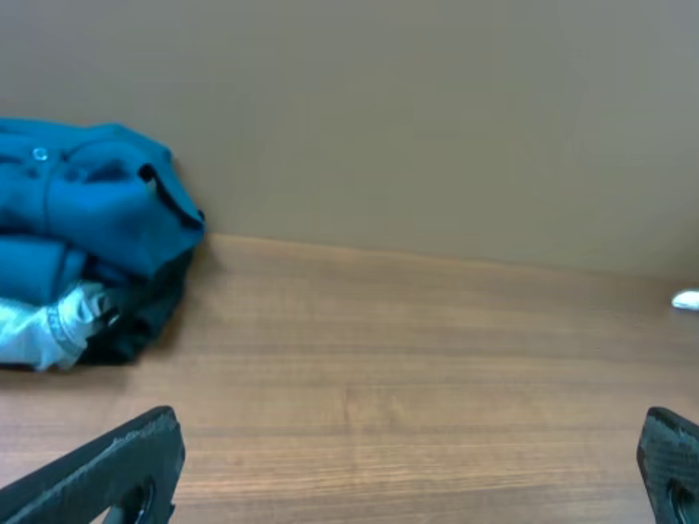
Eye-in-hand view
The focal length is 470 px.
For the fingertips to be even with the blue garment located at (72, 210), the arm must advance 24.7 centimetres.
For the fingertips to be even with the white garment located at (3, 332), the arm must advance 18.0 centimetres.
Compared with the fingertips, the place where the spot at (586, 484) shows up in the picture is lower.
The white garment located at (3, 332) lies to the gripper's left.
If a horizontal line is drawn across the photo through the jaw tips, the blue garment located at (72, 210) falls above it.
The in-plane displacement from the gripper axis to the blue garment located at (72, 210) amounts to 24.6 centimetres to the left and 4.2 centimetres down.
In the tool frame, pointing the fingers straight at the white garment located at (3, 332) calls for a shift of 26.5 centimetres to the left and 10.1 centimetres down.
